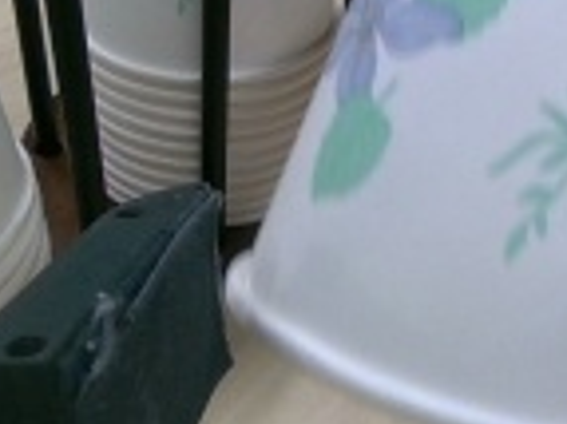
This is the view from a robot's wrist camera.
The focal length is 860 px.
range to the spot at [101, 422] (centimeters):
6.9
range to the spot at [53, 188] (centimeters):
26.5
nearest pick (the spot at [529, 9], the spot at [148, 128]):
spot at [529, 9]
